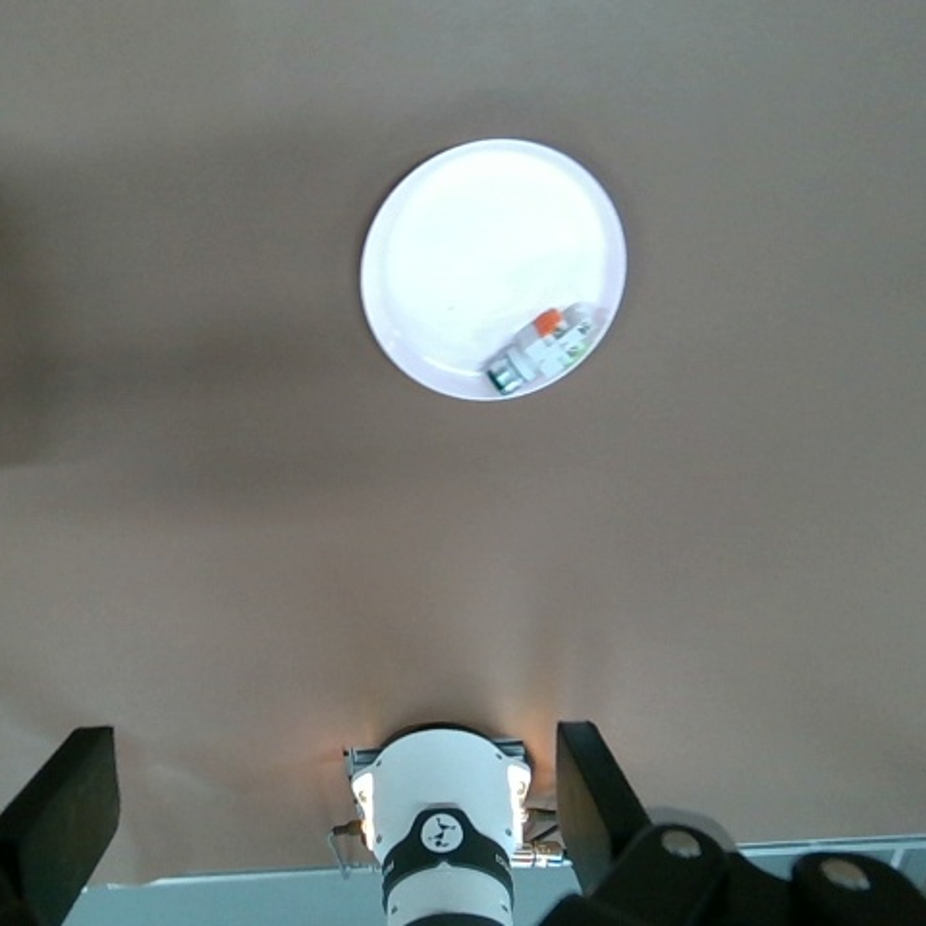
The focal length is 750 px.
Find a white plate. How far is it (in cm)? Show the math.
Position in the image: (500, 232)
Endpoints: (375, 332), (607, 195)
Size in the image = √((607 − 375)² + (332 − 195)²) = 269 px
Real size ≈ 18.6 cm
Depth = focal length × real size ÷ size in the image = 750 × 18.6 ÷ 269 = 51.9 cm
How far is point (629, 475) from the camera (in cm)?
62.1
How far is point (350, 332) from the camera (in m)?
0.56
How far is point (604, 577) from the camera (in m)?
0.67
